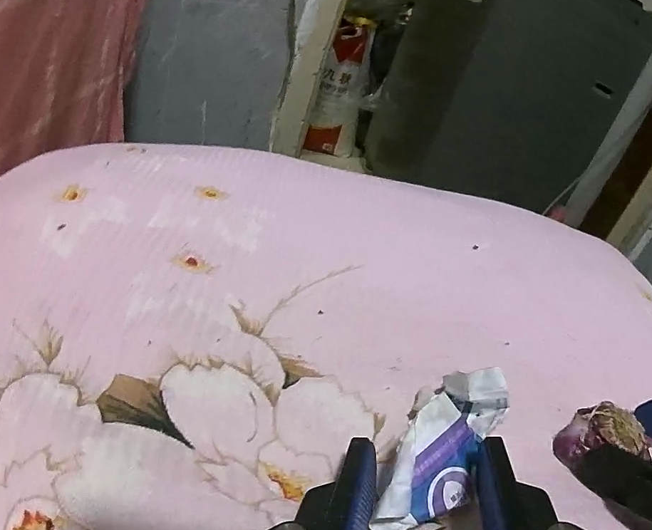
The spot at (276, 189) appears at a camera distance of 9 in.
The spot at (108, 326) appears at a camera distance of 5 in.
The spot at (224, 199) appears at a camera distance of 8 in.
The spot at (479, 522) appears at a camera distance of 4 in.
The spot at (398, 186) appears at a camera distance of 11 in.
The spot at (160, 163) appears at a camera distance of 9 in.
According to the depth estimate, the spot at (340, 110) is 58 in from the camera.
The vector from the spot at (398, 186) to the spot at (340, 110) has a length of 51 in.
